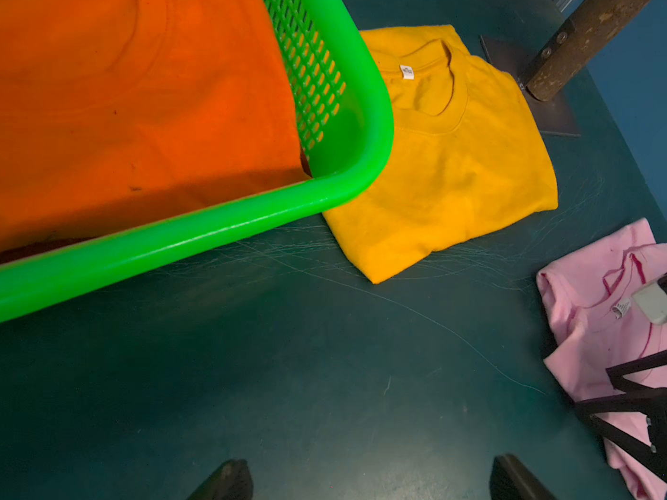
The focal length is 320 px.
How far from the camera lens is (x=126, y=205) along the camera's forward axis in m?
0.193

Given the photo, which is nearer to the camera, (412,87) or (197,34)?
(197,34)

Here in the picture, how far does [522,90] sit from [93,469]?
0.537m

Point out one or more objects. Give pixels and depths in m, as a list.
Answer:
- folded yellow t-shirt (455, 169): 0.301 m
- green basket (198, 237): 0.137 m
- folded orange t-shirt (94, 93): 0.215 m

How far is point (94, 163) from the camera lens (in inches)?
7.70

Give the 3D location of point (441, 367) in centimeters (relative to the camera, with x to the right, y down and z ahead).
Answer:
(8.8, 9.1, 24.6)

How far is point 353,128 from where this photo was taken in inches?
7.66

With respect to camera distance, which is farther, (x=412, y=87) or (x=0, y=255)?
(x=412, y=87)

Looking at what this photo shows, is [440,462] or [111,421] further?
[440,462]

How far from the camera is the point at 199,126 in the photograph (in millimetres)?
221

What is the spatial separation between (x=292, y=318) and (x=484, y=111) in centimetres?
30.6

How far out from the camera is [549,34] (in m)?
0.484

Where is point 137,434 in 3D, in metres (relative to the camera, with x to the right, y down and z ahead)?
(-0.105, 0.095, 0.185)

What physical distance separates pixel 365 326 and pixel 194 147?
16.0 cm

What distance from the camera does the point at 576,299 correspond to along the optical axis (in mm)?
314

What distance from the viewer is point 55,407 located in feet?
0.593

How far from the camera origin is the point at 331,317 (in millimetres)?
236

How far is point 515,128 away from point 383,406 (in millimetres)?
326
